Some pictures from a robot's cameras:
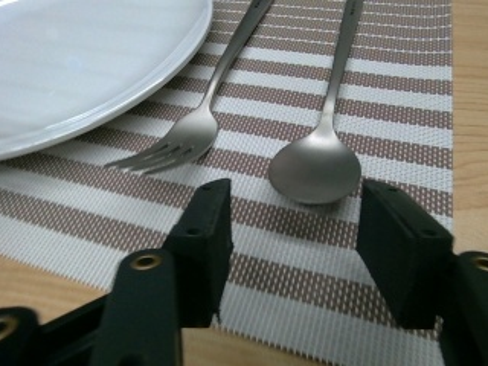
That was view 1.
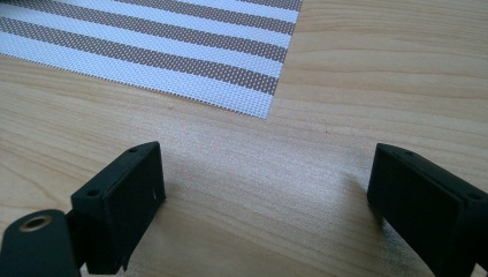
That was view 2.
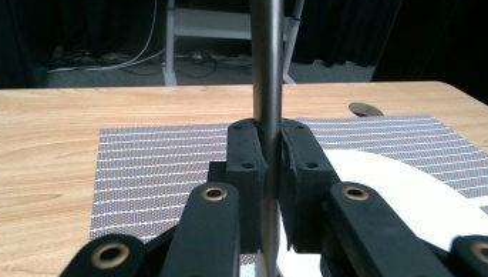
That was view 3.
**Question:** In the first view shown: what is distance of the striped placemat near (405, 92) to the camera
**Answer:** 15.8 cm

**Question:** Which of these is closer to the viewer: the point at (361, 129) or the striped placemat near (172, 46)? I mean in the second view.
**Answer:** The point at (361, 129)

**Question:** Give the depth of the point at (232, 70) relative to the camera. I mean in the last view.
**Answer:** 192.9 cm

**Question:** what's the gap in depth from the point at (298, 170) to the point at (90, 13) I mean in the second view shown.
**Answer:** 5.0 cm

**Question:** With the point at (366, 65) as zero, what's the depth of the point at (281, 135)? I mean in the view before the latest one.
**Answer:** -2.1 cm

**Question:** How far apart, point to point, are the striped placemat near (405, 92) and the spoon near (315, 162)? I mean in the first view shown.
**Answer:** 7.3 cm

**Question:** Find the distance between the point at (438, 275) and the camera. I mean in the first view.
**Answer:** 6.5 cm

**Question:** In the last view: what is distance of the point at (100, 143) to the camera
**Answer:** 29.5 cm

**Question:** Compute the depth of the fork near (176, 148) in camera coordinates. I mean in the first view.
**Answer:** 14.9 cm

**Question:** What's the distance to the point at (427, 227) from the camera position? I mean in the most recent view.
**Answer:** 27.1 cm

